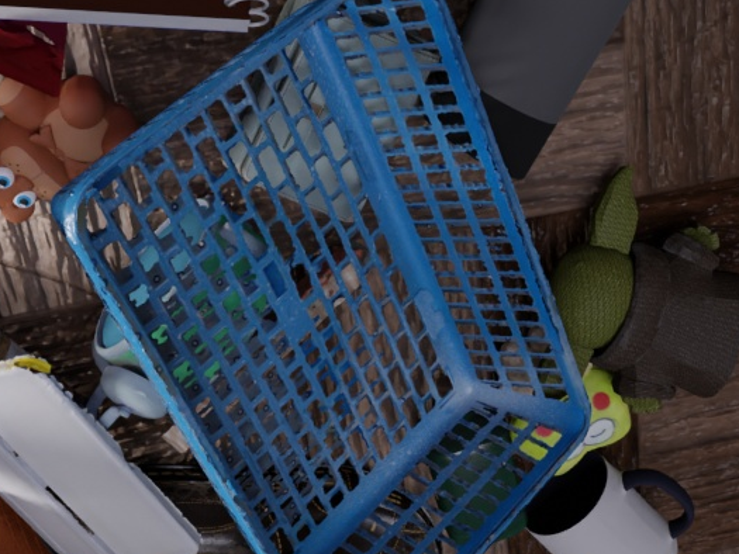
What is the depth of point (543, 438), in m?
0.920
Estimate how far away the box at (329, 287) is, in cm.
87.5
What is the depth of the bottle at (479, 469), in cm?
94.3
